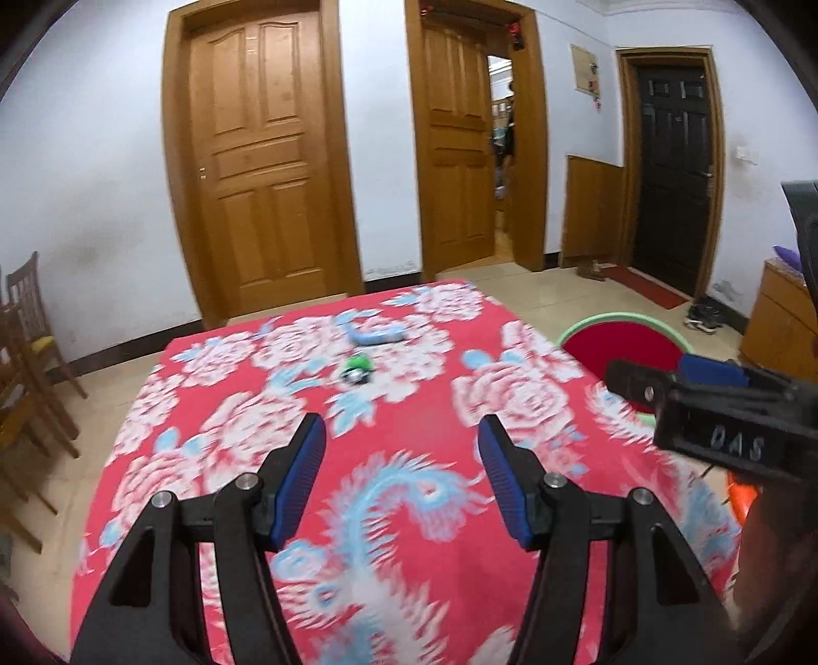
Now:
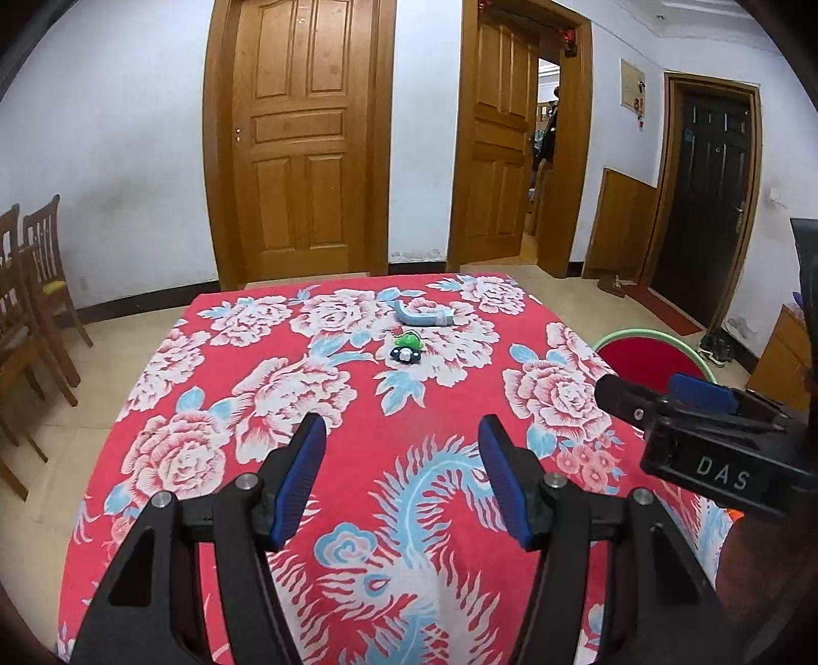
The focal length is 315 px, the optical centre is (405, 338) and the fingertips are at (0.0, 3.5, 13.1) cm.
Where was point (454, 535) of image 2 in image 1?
[399, 548]
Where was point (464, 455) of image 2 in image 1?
[410, 468]
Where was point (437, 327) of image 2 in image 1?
[389, 344]
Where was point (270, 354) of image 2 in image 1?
[234, 389]
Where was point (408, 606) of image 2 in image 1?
[356, 615]
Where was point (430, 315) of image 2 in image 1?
[381, 333]
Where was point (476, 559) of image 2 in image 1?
[421, 570]
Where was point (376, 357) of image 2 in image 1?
[329, 381]
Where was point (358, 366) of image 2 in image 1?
[313, 392]
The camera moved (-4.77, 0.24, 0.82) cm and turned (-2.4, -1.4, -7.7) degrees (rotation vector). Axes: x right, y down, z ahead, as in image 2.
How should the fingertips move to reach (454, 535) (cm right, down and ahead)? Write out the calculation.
In image 1: (399, 548)
Lens distortion: too large to triangulate
Estimated depth: about 16.6 cm
Right of the camera: about 3.1 cm
Down from the camera: about 12.3 cm
Offset = (right, down, depth) - fingertips = (3.1, 12.3, 16.6) - (0.0, 3.5, 13.1) = (3.1, 8.8, 3.5) cm
Between the fingers? no
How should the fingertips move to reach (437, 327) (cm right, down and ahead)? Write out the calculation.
In image 1: (389, 344)
Lens distortion: small
With the camera's turn undone = (389, 344) rotated by (2.4, 1.4, 7.7) degrees = (397, 329)
Shift in x = 397 - 437 = -40 px
Pixels from centre = 397 - 405 = -8 px
Depth = (focal length * move right - pixels from centre * move ahead) / shift = (315 * (-4.77) - (-8) * 0.82) / (-40) = (-1502.55 - (-6.56)) / (-40) = -1495.99 / (-40) = 37.4 cm
Right of the camera = (x - centre x) * depth / focal length = (437 - 405) * 37.4 / 315 = 3.8 cm
Down from the camera = (y - centre y) * depth / focal length = (327 - 338) * 37.4 / 315 = -1.3 cm
Offset = (right, down, depth) - fingertips = (3.8, -1.3, 37.4) - (0.0, 3.5, 13.1) = (3.8, -4.8, 24.3) cm
Between the fingers? no
